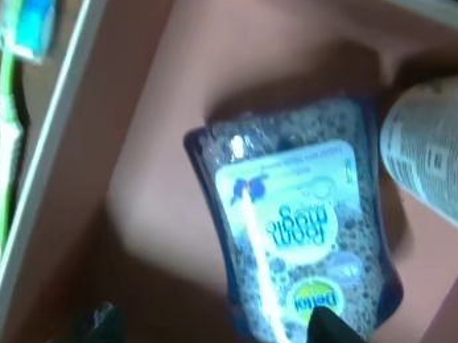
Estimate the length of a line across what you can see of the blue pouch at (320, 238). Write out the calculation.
Real size ~ 6.7 cm
Endpoints: (224, 259), (381, 225)
Apparent size = sqrt((381 - 224)**2 + (259 - 225)**2) = 161 px
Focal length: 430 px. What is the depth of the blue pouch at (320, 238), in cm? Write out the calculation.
Distance from the camera = focal length * real size / apparent size = 430 * 6.7 / 161 = 17.9 cm
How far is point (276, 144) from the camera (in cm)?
17.1
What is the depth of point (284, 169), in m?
0.171
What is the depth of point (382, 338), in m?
0.231
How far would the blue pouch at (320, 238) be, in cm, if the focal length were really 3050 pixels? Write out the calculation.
Distance from the camera = focal length * real size / apparent size = 3050 * 6.7 / 161 = 126.9 cm
